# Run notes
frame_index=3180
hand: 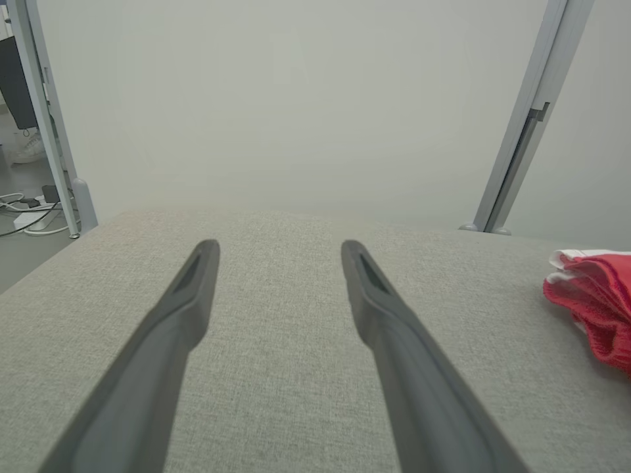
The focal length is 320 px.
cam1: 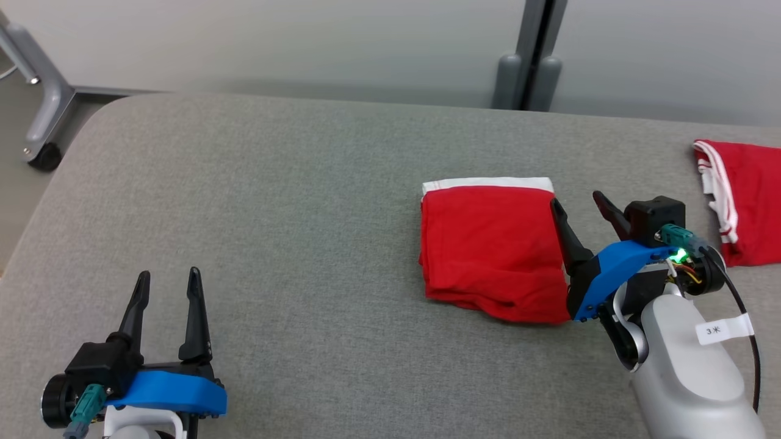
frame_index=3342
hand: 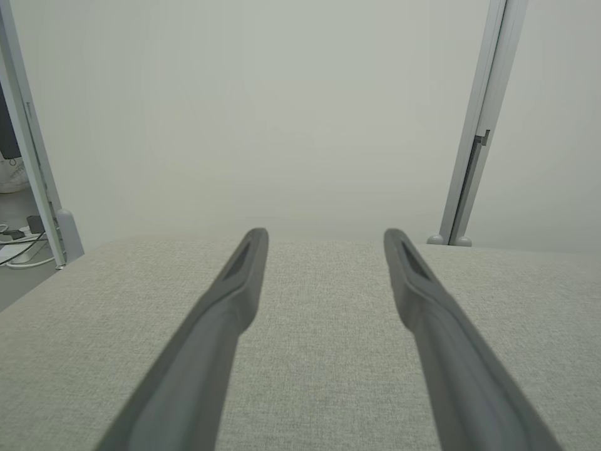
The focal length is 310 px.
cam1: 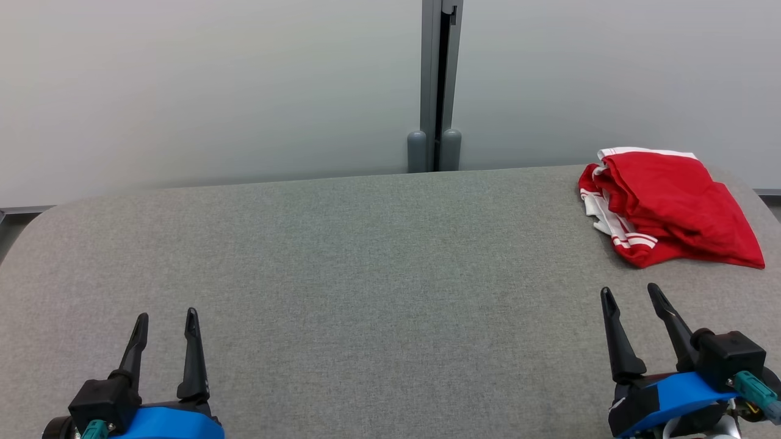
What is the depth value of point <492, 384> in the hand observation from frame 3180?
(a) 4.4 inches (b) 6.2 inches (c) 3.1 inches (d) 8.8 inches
(d) 8.8 inches
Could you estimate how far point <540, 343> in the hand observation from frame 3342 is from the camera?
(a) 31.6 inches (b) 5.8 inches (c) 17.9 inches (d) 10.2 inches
(d) 10.2 inches
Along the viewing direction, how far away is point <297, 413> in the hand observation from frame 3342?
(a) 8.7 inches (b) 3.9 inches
(a) 8.7 inches
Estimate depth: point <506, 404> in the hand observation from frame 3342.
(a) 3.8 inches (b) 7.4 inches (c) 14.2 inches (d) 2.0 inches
(d) 2.0 inches
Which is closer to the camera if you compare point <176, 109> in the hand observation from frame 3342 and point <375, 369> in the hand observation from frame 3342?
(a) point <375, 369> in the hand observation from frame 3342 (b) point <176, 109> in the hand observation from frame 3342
(a) point <375, 369> in the hand observation from frame 3342
